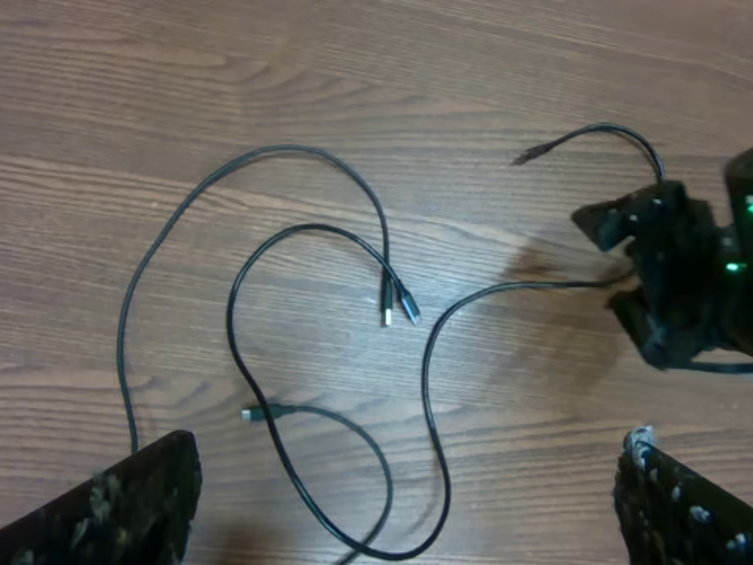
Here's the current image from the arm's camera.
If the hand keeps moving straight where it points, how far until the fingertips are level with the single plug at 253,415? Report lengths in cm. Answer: approx. 24.4 cm
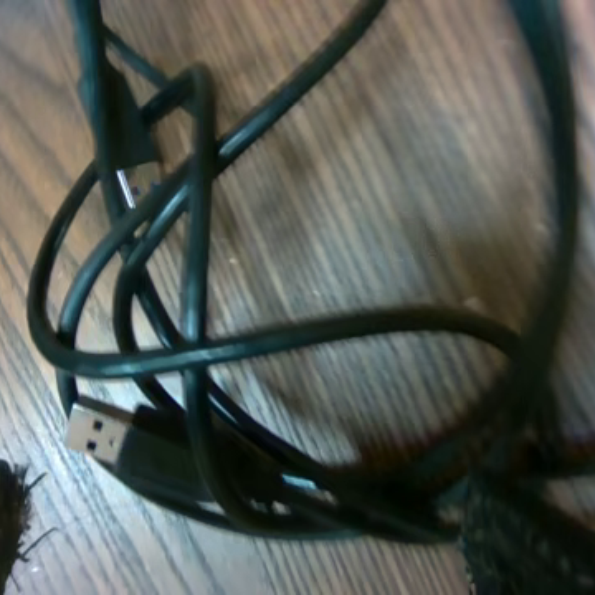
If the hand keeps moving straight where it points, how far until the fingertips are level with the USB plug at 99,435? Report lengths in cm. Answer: approx. 1.8 cm
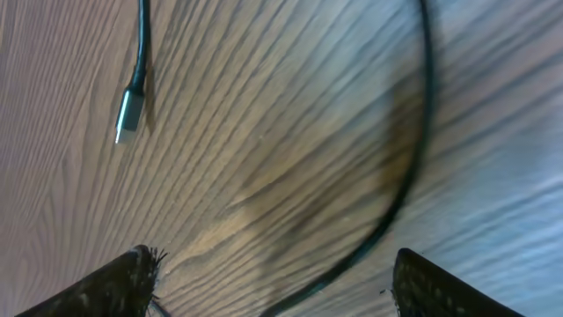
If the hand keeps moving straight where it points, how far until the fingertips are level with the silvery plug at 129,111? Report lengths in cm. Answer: approx. 8.9 cm
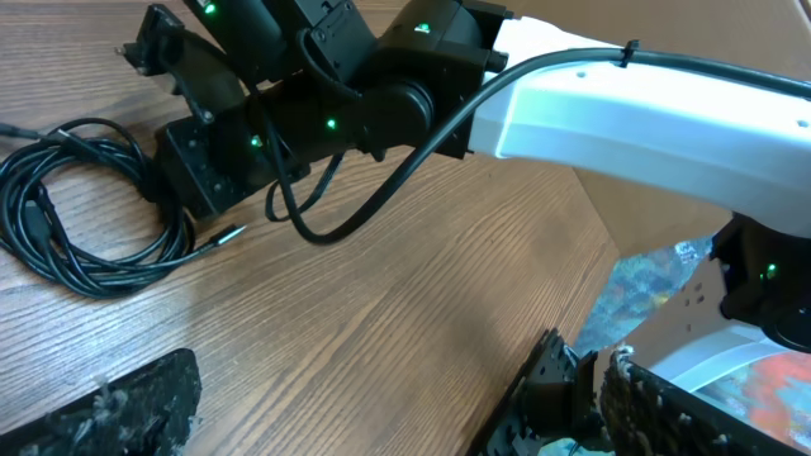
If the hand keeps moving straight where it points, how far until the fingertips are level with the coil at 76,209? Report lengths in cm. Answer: approx. 21.5 cm
